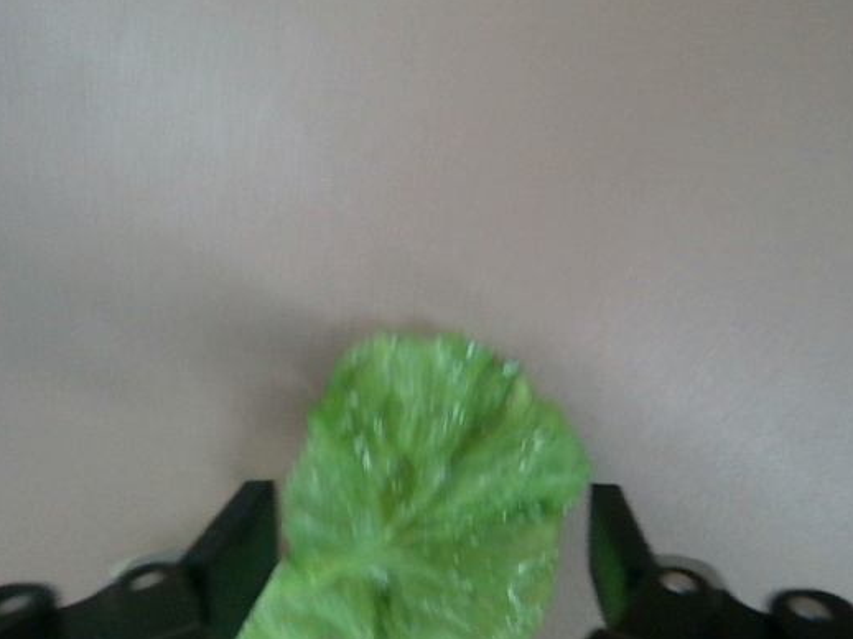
| fingertip-to-lettuce seen at (x=438, y=476) distance | 70 millimetres |
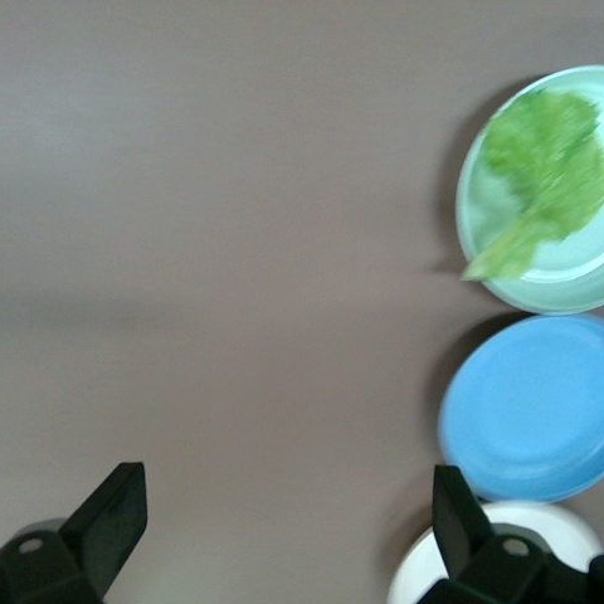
| fingertip-to-lettuce seen at (x=540, y=145) distance | 354 millimetres |
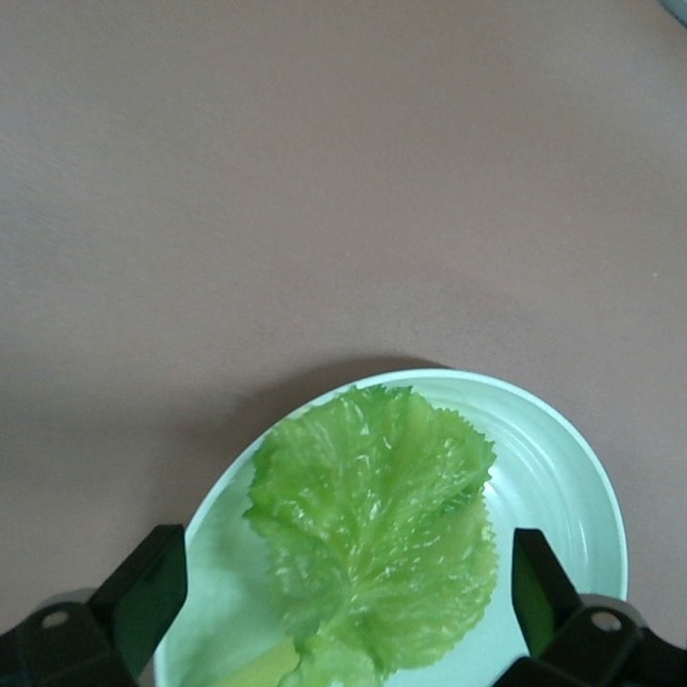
| fingertip-to-plate seen at (x=548, y=485) distance | 119 millimetres |
